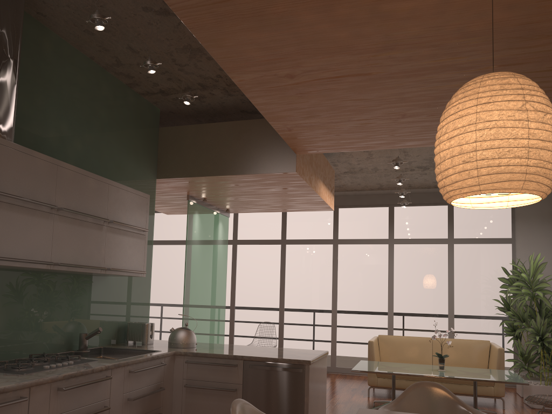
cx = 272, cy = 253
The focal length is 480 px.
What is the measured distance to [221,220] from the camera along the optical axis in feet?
22.7

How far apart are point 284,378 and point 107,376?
1354 mm

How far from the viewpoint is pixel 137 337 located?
451 cm

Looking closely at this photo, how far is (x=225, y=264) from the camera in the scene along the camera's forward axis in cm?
707

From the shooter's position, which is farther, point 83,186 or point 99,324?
point 99,324

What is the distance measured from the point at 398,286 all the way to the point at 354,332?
115 cm

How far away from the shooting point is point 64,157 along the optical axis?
151 inches

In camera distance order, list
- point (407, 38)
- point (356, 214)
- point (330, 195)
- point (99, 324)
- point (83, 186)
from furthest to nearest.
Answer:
1. point (356, 214)
2. point (330, 195)
3. point (99, 324)
4. point (83, 186)
5. point (407, 38)

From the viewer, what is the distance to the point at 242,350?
168 inches

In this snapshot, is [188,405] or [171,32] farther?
[188,405]

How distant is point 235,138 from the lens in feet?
16.1

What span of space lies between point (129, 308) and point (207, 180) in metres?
1.58

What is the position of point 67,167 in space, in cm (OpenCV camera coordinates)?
(-143, -60, 332)

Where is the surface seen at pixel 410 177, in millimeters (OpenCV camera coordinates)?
(2270, -1243, 7825)

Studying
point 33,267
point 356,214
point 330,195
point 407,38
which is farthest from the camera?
point 356,214

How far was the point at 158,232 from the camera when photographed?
10.1 meters

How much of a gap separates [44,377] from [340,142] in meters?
3.00

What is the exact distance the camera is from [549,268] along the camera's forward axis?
310 inches

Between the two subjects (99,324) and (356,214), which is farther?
(356,214)

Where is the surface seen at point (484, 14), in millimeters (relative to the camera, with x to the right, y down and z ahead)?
(1032, -1161, 2311)

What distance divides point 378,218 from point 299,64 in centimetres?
619

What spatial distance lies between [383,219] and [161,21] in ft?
19.9

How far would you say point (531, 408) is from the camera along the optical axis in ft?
20.9
